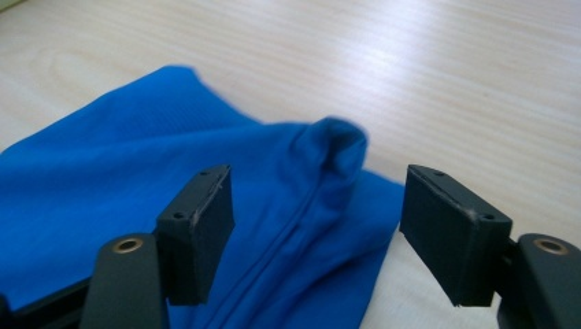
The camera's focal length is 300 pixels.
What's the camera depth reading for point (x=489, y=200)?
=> 6.0 in
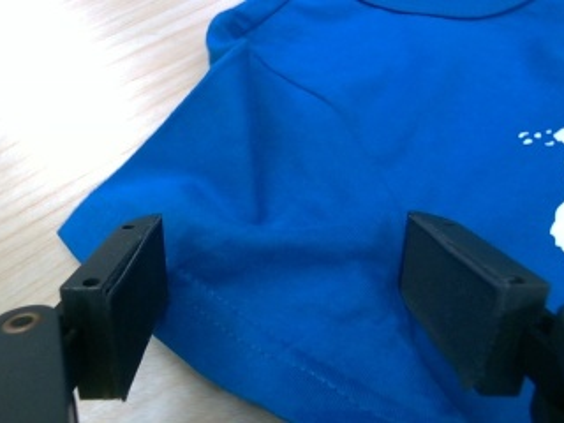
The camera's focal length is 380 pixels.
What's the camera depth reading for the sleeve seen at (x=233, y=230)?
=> 3.9 in
